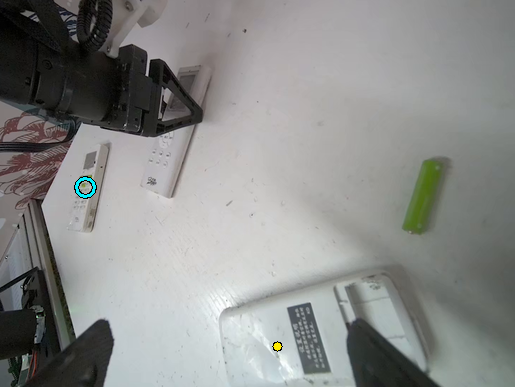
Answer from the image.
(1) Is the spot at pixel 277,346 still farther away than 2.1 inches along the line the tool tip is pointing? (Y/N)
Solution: N
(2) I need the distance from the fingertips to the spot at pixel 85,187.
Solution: About 14.9 inches
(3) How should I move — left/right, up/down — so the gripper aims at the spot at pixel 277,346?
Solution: 1.3 inches right / 2.9 inches down
